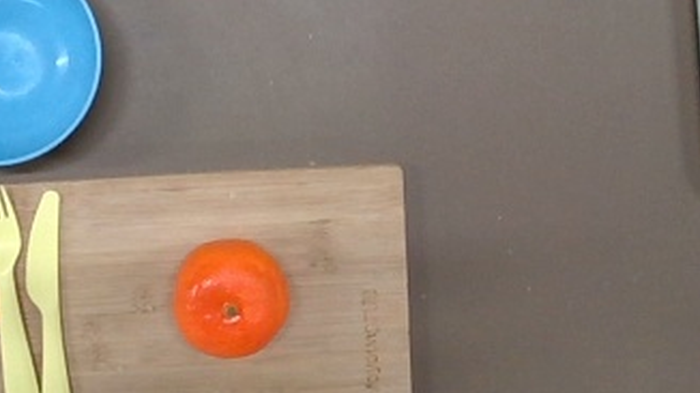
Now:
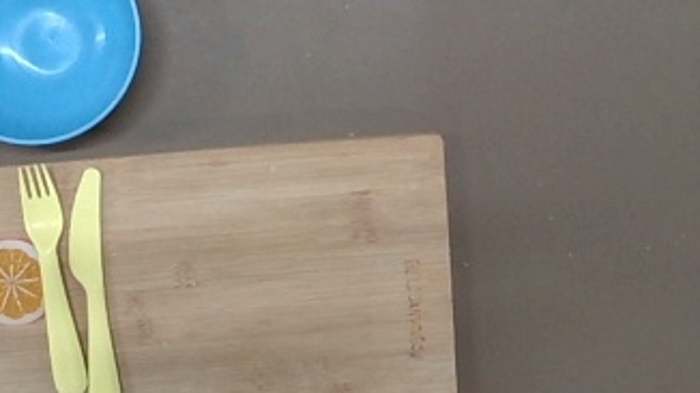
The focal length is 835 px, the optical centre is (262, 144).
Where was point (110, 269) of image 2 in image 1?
[66, 292]
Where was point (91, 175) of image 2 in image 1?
[50, 197]
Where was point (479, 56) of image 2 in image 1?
[441, 89]
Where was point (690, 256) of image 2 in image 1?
[648, 293]
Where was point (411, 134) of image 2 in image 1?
[370, 164]
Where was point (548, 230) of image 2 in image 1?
[507, 264]
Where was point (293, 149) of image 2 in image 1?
[252, 176]
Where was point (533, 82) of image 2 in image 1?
[494, 116]
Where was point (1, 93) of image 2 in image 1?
out of view
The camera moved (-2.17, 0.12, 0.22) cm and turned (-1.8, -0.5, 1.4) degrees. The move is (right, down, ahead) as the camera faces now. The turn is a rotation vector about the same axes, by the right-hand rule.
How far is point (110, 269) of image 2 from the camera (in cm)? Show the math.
In image 1: (66, 292)
Lens distortion: small
Corrected for the turn = (66, 292) rotated by (1.8, 0.5, -1.4) degrees = (78, 269)
Disparity in x = 78 - 110 = -32 px
Pixels from centre = 78 - 262 = -184 px
Depth = (focal length * move right - pixels from centre * move ahead) / disparity = (835 * (-2.17) - (-184) * 0.22) / (-32) = (-1811.95 - (-40.48)) / (-32) = -1771.47 / (-32) = 55.4 cm
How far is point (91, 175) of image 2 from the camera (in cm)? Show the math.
In image 1: (50, 197)
Lens distortion: small
Corrected for the turn = (50, 197) rotated by (1.8, 0.5, -1.4) degrees = (59, 176)
Disparity in x = 59 - 91 = -32 px
Pixels from centre = 59 - 262 = -203 px
Depth = (focal length * move right - pixels from centre * move ahead) / disparity = (835 * (-2.17) - (-203) * 0.22) / (-32) = (-1811.95 - (-44.66)) / (-32) = -1767.29 / (-32) = 55.2 cm
